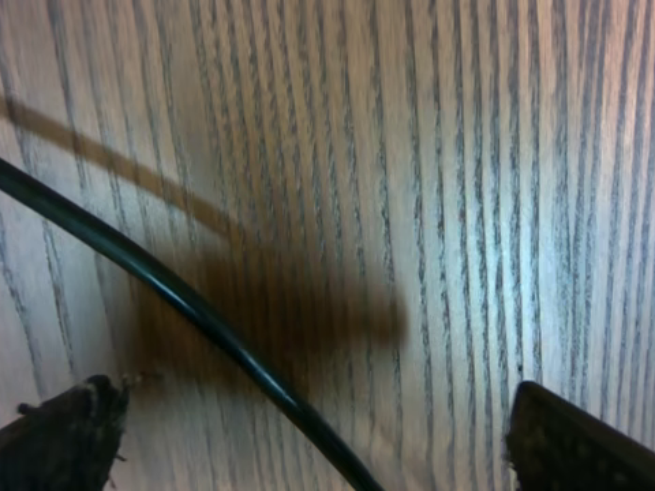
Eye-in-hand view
camera depth of the surface at [93, 396]: 85mm
estimated depth of the surface at [88, 276]: 104mm
lens-to-surface at [415, 333] distance: 120mm
estimated 3D distance, the surface at [415, 333] to the surface at [93, 396]: 78mm
nearer the camera, the surface at [572, 426] or the surface at [546, 209]: The surface at [572, 426]
